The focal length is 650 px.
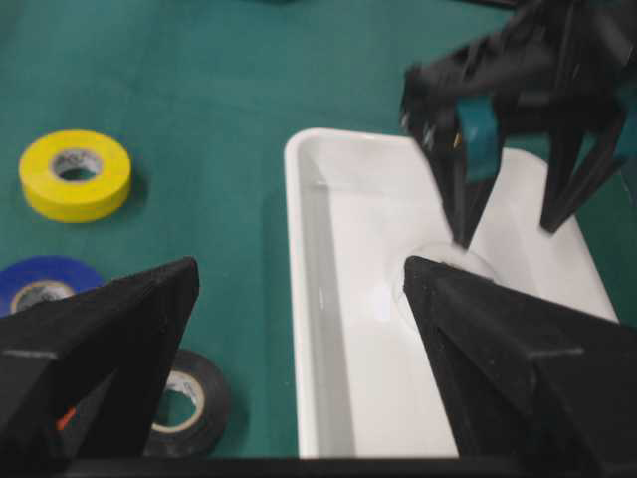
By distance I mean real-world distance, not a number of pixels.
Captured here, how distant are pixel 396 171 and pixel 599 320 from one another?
16.14 inches

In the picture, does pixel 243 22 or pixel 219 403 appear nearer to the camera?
pixel 219 403

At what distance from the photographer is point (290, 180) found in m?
0.450

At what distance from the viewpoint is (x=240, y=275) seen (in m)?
0.440

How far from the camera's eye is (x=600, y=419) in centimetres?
7.8

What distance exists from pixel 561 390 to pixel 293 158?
0.392 m

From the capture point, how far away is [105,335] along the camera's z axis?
101 mm

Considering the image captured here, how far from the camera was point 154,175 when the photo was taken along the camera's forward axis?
480 millimetres

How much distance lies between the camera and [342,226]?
1.595 ft

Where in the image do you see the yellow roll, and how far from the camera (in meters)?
(76, 174), 0.464 meters

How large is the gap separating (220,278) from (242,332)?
0.143 feet

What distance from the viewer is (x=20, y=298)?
1.232 ft

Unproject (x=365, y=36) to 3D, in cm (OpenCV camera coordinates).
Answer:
(5.1, -21.4, 65.4)

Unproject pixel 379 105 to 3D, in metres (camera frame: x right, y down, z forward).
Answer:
(0.058, -0.130, 0.589)

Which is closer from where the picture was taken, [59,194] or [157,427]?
[157,427]

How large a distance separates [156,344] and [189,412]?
0.256 meters

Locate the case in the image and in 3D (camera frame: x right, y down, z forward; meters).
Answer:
(328, 300), at (0.009, 0.036, 0.441)

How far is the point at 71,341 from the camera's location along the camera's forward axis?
0.094 meters

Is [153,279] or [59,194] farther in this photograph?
[59,194]
